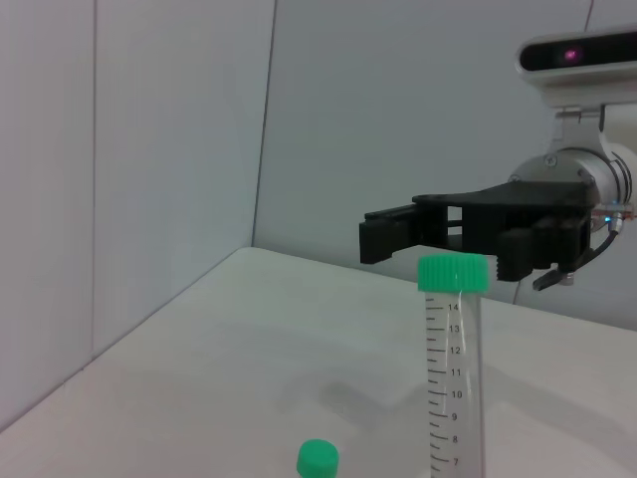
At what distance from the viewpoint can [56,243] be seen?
0.475 metres

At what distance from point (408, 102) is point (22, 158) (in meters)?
0.510

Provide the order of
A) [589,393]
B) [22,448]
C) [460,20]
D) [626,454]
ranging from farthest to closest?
1. [460,20]
2. [589,393]
3. [626,454]
4. [22,448]

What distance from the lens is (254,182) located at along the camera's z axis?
875 millimetres

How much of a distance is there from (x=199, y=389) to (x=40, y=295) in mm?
154

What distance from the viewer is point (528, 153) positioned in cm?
76.3

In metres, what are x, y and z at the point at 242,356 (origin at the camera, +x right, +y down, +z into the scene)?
(-0.068, 0.112, 0.592)

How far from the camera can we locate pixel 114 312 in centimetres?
57.7

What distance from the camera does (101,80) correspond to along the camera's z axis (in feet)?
1.604

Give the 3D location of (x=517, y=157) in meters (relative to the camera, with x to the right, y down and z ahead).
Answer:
(0.258, -0.106, 0.769)

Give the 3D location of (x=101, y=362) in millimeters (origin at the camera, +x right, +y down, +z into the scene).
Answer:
(-189, 109, 547)

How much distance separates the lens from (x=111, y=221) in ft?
1.778

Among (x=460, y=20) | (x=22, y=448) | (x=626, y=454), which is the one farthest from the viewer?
(x=460, y=20)

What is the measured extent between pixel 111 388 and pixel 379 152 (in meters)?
0.473

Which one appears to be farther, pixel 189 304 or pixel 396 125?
pixel 396 125

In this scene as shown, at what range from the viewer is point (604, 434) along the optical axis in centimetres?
55.5

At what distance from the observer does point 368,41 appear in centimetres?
79.3

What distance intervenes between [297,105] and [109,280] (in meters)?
0.401

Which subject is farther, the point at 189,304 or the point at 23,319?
the point at 189,304

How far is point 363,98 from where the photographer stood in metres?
0.813

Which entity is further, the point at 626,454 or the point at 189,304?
the point at 189,304

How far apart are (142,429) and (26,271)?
5.84 inches

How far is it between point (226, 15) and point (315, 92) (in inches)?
7.32
